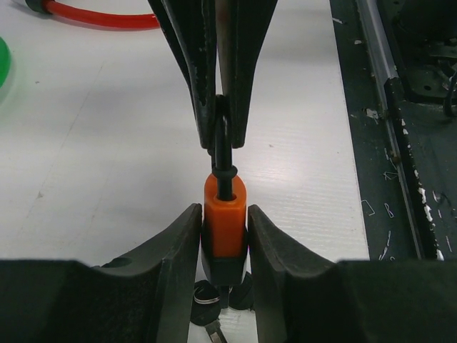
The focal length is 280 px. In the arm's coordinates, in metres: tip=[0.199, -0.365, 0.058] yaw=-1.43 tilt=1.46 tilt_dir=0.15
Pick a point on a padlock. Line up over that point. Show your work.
Padlock: pixel (223, 214)
Where the gripper would land: (223, 210)
Offset right in the picture ~ 0.001 m
Offset up in the picture ~ -0.015 m
Picture right, in the arm's axes = (cos(yaw), sin(yaw)) = (cos(-1.43), sin(-1.43)) = (0.140, -0.990)
Picture up, in the arm's axes = (-sin(yaw), cos(yaw)) = (0.990, 0.140)
Move = offset right * picture right + offset up * picture up = 0.001 * (0.140, -0.990) + (-0.015) * (0.990, 0.140) = (-0.015, -0.003) m
Goal = tip + move = (0.199, -0.365) + (-0.015, -0.003) = (0.184, -0.368) m
Length of the move = sqrt((-0.015)**2 + (-0.003)**2) = 0.015 m
Already lined up (within 0.02 m)? 0.015 < 0.02, so yes
